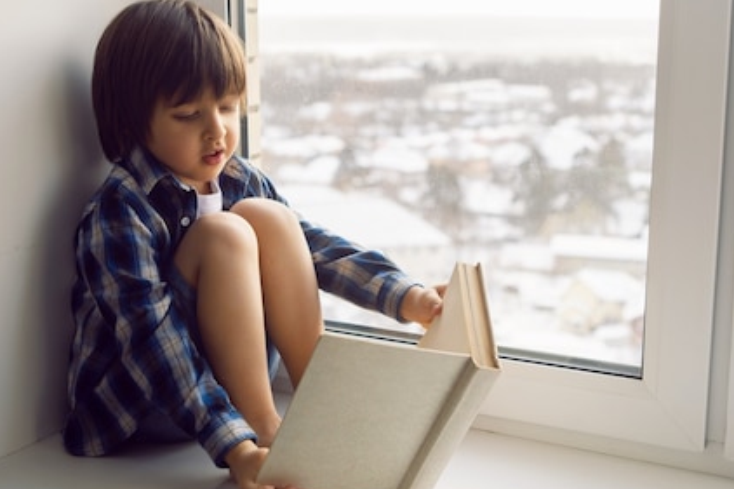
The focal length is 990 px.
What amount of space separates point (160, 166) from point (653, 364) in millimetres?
545

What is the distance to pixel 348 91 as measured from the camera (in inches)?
45.7

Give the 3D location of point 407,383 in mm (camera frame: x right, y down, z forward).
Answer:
(34, 115, 820)

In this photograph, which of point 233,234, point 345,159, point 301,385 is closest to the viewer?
point 301,385

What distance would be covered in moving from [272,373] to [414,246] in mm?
224

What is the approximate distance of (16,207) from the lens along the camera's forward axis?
1.02 meters

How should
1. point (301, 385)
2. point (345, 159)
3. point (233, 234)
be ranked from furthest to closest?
point (345, 159) → point (233, 234) → point (301, 385)

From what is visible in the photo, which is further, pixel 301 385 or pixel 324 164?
pixel 324 164

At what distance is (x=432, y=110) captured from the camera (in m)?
1.11

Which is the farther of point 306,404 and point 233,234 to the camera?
point 233,234

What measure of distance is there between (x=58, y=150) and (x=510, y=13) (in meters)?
0.50

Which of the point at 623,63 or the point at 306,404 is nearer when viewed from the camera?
the point at 306,404

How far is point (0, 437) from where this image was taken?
40.6 inches

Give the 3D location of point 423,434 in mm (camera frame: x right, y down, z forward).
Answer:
(49, 165, 867)

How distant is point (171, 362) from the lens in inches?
36.7

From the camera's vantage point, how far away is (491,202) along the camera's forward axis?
109cm

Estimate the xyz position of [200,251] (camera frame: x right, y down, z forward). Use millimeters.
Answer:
(-162, 7, 968)

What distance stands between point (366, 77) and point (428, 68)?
0.08m

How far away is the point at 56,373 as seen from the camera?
1.08m

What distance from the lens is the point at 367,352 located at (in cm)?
79

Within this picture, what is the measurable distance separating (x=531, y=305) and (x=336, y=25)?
40 cm

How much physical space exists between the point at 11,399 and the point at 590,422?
1.99 feet

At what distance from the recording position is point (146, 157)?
102 cm
